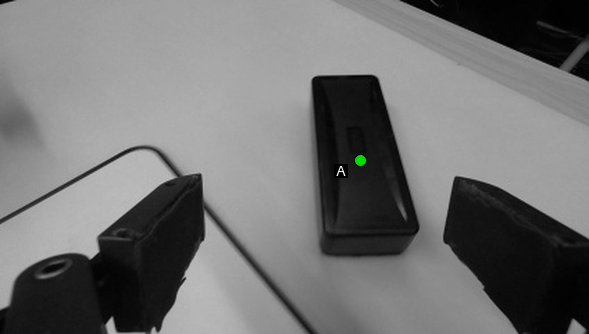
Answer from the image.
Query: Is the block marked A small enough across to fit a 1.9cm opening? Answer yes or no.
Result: No
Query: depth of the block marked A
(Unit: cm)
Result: Roughly 17.2cm from the viewpoint.
